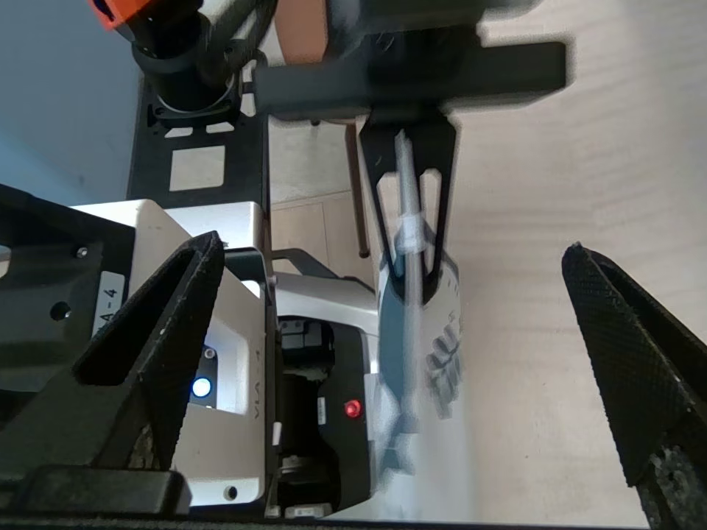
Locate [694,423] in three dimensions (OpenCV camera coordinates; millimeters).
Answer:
(53, 25, 74)

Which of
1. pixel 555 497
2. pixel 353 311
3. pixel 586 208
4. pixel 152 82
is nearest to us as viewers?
pixel 555 497

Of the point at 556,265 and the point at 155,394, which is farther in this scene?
the point at 556,265

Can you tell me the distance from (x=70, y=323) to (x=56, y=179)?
0.972 metres

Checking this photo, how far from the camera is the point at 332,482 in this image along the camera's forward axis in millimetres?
752

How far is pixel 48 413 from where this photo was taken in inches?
2.74

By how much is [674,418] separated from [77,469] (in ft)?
0.298

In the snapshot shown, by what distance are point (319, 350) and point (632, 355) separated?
2.539 feet

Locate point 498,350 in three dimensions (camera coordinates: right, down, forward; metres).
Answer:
(0.078, 0.046, 0.258)

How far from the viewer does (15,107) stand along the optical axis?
2.924 ft

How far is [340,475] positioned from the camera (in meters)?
0.731

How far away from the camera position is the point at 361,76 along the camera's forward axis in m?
0.171

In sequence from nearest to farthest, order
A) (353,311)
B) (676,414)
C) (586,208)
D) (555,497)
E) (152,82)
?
(676,414), (555,497), (586,208), (152,82), (353,311)

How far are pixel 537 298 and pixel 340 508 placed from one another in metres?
0.579

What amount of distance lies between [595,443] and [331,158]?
1.140 metres

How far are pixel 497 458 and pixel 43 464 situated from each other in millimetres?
223

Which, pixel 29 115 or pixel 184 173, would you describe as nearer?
pixel 184 173

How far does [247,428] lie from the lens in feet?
1.253

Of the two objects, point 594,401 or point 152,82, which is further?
point 152,82

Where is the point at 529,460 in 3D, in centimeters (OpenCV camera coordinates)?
(8.8, 9.7, 23.7)

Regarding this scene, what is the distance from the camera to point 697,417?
0.240 ft

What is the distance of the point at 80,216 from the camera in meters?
0.212

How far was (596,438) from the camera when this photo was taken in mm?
236
